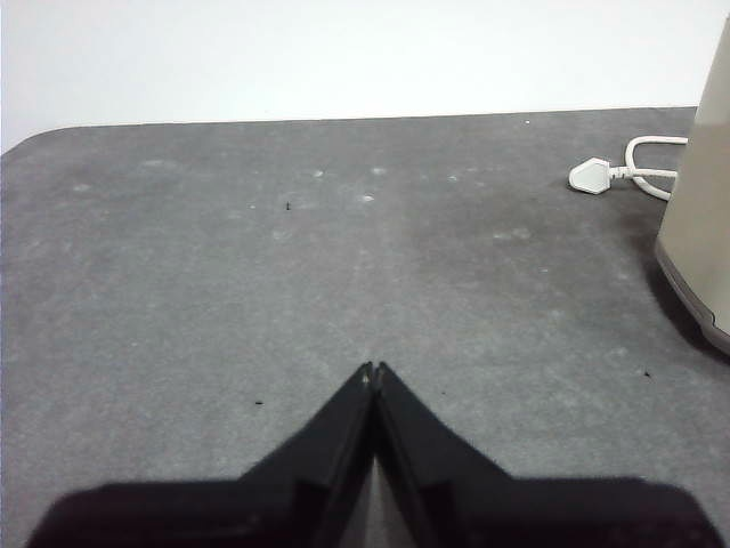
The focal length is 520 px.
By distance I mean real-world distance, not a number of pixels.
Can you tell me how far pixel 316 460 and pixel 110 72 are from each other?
724 millimetres

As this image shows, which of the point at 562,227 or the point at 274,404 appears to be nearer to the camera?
the point at 274,404

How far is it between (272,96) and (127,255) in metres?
0.370

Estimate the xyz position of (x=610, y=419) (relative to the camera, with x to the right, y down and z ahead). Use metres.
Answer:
(0.123, 0.075, 0.270)

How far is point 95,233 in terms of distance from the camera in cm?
43.9

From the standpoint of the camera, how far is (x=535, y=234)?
0.437m

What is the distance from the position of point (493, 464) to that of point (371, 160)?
0.525 metres

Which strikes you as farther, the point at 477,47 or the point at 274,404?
the point at 477,47

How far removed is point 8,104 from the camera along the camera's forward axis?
66.8cm

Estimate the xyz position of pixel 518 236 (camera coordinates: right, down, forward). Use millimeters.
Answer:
(121, -32, 433)

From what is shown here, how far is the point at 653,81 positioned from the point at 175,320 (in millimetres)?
730

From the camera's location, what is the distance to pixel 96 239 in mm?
431

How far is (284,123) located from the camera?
69.7 cm

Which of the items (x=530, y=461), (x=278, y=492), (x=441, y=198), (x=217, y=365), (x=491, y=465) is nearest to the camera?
(x=278, y=492)

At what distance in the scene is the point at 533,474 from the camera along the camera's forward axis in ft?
0.797

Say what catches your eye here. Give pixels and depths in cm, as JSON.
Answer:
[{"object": "white plug", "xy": [593, 174], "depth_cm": 50.4}]

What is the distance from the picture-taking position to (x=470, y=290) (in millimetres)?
369

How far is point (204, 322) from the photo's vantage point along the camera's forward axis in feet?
1.110
